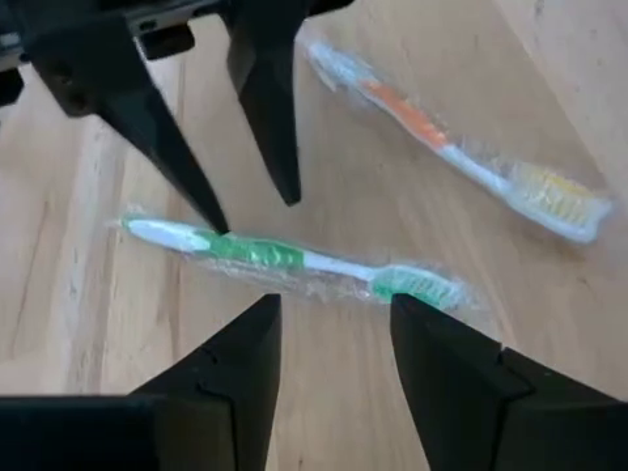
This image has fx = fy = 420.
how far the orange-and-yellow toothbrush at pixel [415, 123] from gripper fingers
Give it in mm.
I'd put it at 118 mm.
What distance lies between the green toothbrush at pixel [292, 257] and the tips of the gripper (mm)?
My estimate: 79 mm.
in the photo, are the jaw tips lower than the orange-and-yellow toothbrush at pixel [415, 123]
Yes.
